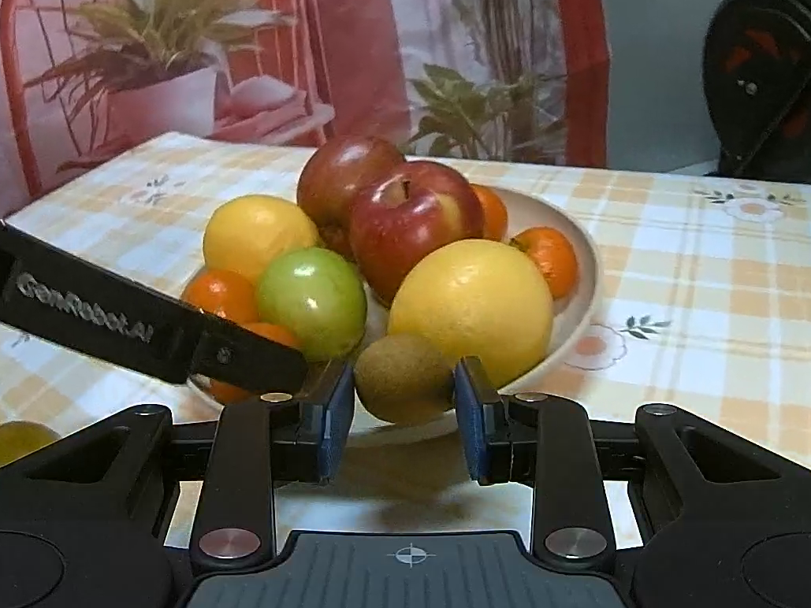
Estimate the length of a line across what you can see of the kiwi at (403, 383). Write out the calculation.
Real span ≈ 2.3 cm
Edge pixels: (398, 426), (410, 335)
Span in the image = sqrt((410 - 398)^2 + (426 - 335)^2) = 92 px
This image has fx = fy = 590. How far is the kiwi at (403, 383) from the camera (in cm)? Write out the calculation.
Distance from the camera = focal length * real span / span in the image = 590 * 2.3 / 92 = 14.8 cm
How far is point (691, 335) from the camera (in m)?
0.227
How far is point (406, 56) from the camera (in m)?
0.808
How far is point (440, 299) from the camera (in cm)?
19.8
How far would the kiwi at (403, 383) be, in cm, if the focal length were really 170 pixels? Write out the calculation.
Distance from the camera = focal length * real span / span in the image = 170 * 2.3 / 92 = 4.2 cm
